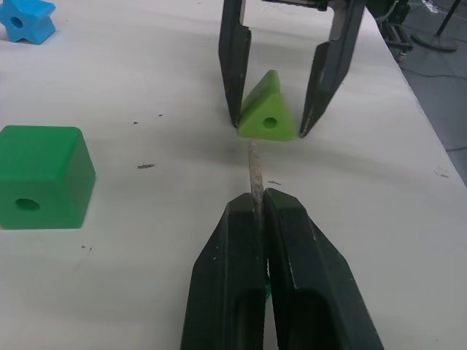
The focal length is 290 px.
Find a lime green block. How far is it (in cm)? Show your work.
Pixel: (267, 115)
Opposite edges: (268, 71), (268, 139)
Size in pixels = 139 - 71 = 68 px
Physical size ≈ 3.8 cm
Depth = focal length × physical size / size in pixels = 290 × 3.8 / 68 = 16.2 cm
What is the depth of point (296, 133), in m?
0.17
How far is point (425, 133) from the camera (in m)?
0.18
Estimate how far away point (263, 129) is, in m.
0.16
